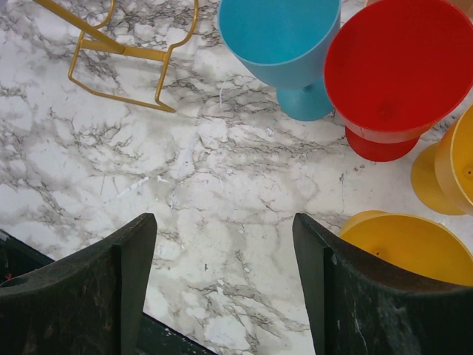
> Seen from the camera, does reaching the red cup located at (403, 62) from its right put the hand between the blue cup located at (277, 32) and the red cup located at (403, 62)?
no
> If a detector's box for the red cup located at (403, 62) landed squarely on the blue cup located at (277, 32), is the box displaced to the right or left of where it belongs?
left
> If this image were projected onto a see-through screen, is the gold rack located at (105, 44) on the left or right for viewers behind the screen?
right
